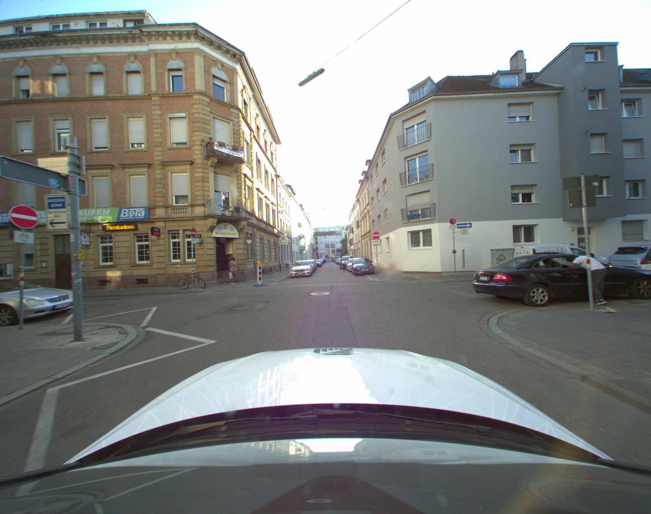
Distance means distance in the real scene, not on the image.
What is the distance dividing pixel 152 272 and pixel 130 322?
11.3 m

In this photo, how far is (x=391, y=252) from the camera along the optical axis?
69.7ft

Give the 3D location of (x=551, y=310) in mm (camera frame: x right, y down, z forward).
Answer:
(5466, 1334, 6018)

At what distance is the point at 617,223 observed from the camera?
16048mm

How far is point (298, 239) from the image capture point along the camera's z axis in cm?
4960

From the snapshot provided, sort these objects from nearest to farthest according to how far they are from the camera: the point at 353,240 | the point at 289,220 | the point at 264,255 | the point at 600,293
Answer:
the point at 600,293, the point at 264,255, the point at 289,220, the point at 353,240

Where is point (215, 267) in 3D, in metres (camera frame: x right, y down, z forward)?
(-7.78, 0.82, 16.61)

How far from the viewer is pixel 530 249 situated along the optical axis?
12900mm

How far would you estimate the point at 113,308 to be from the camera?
9089 mm

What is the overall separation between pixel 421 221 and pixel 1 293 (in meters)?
19.2

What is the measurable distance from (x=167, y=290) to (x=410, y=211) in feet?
54.1

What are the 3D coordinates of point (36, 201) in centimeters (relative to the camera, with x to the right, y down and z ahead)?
(-1957, -356, 1620)

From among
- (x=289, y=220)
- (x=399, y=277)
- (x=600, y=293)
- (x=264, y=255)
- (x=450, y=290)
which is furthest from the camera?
(x=289, y=220)

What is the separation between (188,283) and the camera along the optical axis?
14.5m

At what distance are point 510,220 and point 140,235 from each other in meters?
24.7

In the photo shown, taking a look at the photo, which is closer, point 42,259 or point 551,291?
point 551,291

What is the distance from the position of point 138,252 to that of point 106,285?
2.87 meters

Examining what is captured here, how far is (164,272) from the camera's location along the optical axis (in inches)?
633

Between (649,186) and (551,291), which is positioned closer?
(551,291)

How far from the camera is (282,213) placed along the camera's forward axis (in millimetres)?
33124

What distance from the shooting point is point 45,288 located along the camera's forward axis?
27.7 feet

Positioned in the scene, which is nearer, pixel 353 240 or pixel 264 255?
pixel 264 255

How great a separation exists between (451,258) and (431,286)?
5.97m
